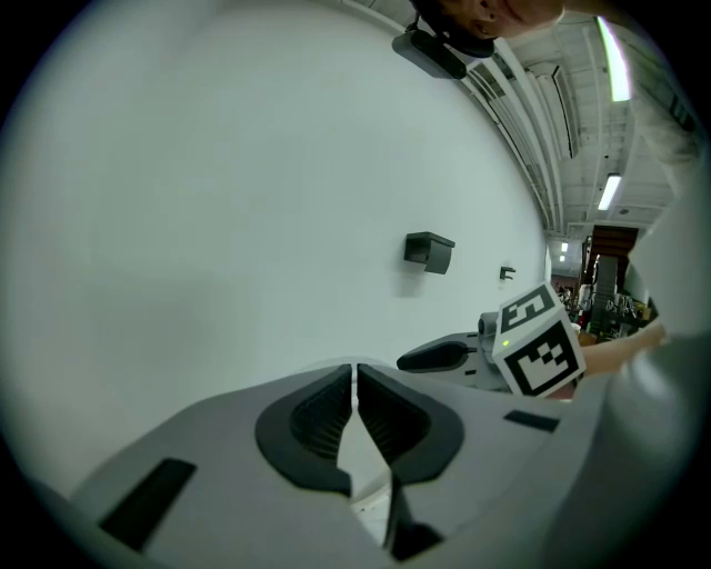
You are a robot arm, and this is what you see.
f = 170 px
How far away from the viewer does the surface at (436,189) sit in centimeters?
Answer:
63.6 cm
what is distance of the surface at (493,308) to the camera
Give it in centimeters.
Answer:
111.1 cm
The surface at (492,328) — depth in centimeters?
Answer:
15.2 cm
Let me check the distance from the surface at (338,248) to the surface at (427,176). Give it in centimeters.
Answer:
51.3 cm
